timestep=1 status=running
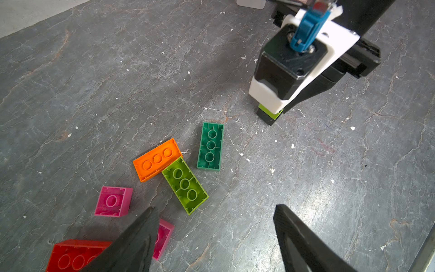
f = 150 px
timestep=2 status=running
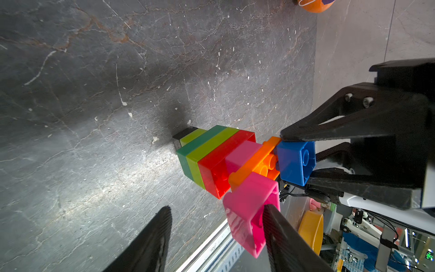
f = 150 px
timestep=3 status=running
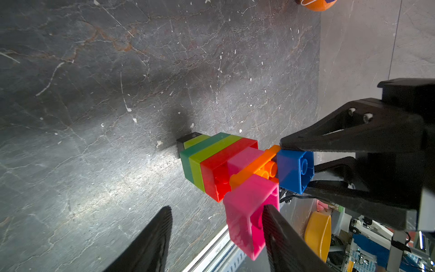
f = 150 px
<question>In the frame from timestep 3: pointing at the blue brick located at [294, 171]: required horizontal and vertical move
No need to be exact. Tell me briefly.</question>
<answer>You'd go 6 cm right and 1 cm up.</answer>
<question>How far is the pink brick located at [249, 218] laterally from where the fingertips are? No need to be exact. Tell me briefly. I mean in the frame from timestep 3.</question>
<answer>Just about 2 cm right.</answer>
